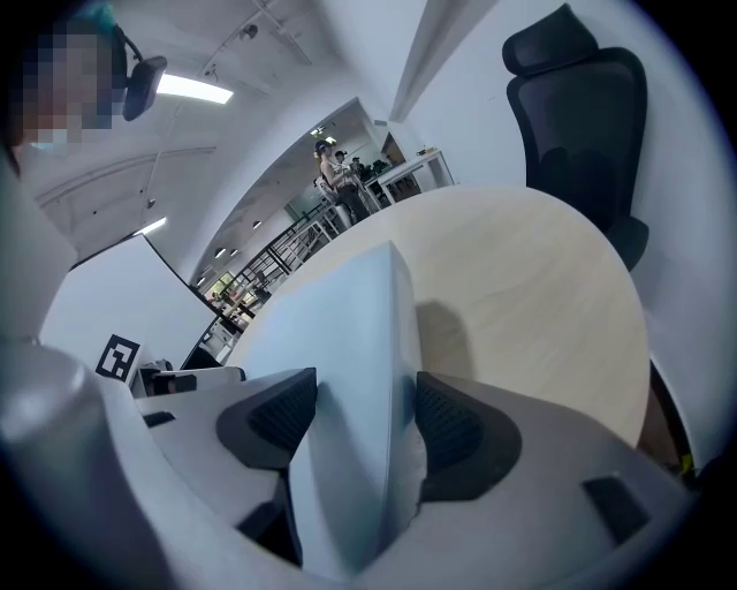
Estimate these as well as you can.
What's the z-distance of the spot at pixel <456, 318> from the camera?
about 17.9 centimetres
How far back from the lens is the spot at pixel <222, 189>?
about 255.8 centimetres
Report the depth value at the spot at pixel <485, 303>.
about 16.9 centimetres
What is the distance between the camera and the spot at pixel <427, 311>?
about 20.9 centimetres
